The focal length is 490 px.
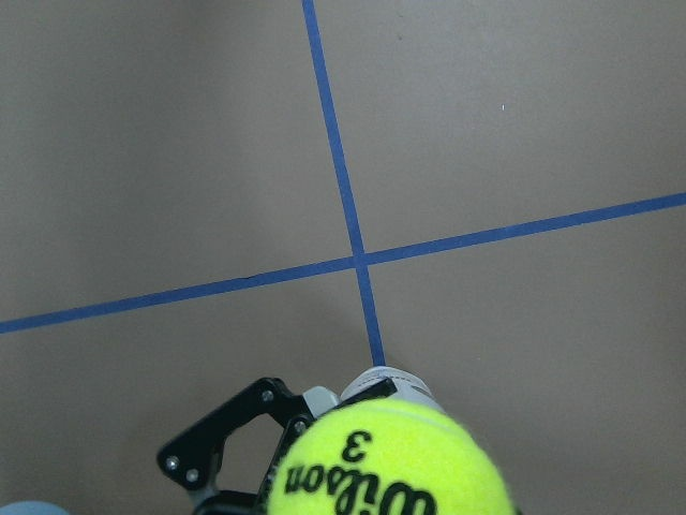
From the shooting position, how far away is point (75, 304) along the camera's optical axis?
425 millimetres

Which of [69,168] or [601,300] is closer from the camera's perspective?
[601,300]

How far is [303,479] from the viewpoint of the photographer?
0.381 feet

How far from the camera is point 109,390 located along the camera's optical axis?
1.364 feet

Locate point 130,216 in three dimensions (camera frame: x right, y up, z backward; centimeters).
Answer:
(-18.5, 3.4, -43.1)

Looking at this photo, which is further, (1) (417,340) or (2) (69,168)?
(2) (69,168)

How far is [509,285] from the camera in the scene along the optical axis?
40.5cm

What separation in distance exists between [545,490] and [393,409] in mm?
334

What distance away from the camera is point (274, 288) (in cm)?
41.6

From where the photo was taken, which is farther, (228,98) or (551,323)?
(228,98)

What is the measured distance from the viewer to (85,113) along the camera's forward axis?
443mm

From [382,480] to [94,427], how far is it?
1.259 ft

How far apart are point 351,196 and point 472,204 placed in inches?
4.00

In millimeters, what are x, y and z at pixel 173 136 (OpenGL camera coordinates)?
(-150, 105, -435)

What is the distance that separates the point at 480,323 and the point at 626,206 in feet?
0.50

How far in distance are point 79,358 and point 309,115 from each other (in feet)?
0.94

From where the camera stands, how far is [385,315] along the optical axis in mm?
408

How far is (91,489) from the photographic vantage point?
16.07 inches

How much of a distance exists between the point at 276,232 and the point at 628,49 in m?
0.34

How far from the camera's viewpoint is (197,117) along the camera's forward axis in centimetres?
43.6

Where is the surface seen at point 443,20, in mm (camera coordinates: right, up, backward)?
(87, 205, -432)
